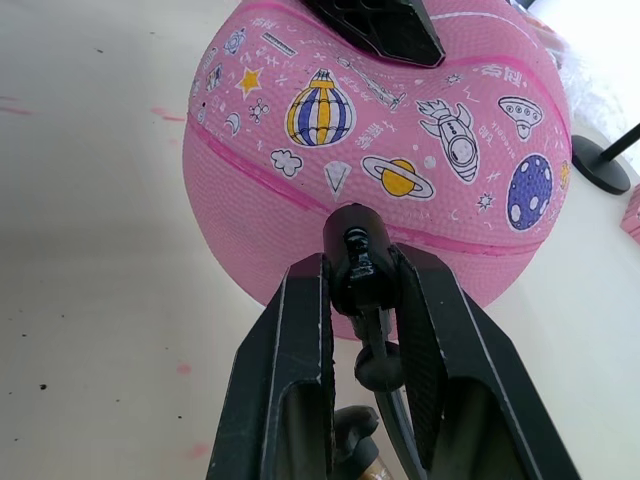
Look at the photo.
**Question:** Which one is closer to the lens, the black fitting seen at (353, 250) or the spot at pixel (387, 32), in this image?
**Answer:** The black fitting seen at (353, 250).

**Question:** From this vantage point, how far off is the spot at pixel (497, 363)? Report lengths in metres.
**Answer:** 0.061 metres.

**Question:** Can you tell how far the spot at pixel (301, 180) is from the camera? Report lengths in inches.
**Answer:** 4.7 inches.

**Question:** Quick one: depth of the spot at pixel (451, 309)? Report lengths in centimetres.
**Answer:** 6.9 centimetres.

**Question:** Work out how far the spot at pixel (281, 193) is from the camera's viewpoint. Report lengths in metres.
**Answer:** 0.124 metres.

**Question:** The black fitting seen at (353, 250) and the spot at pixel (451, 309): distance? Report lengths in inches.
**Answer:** 1.2 inches.

